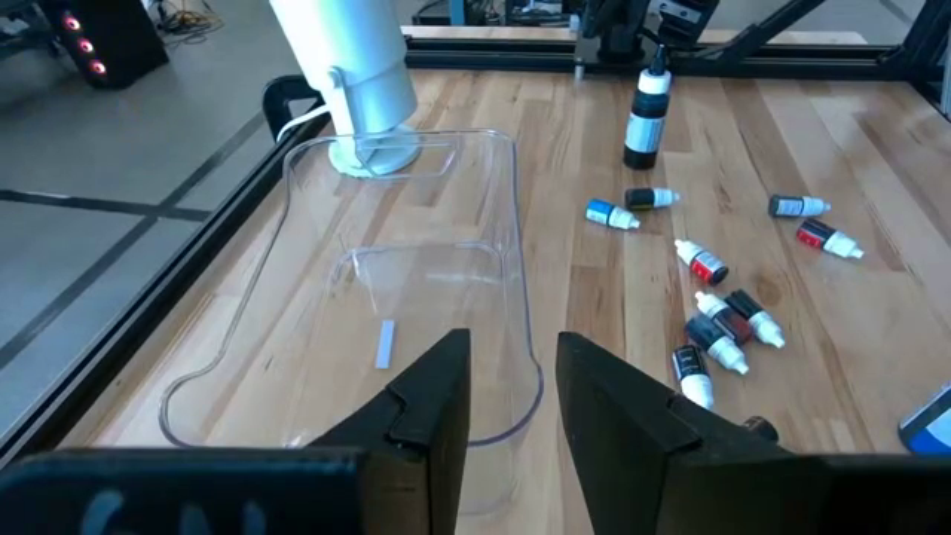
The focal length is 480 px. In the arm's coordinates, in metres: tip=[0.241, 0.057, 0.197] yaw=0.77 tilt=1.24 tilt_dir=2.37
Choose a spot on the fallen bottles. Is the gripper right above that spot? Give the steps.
Fallen bottles: at (713, 321)
Spot straight below the gripper: below the image
Error right in the image ~ 0.143 m
Error up in the image ~ 0.169 m
Image right, in the arm's axes = (cos(yaw), sin(yaw)) = (cos(0.77), sin(0.77)) = (0.718, 0.696)
Image up, in the arm's axes = (-sin(yaw), cos(yaw)) = (-0.696, 0.718)
Move = error right * image right + error up * image up = 0.143 * (0.718, 0.696) + 0.169 * (-0.696, 0.718) = (-0.015, 0.221) m
New position = tip + move = (0.241, 0.057) + (-0.015, 0.221) = (0.226, 0.278) m
Distance to move = sqrt((-0.015)**2 + 0.221**2) = 0.222 m
Lined up (within 0.02 m)? 0.222 >= 0.02, so no
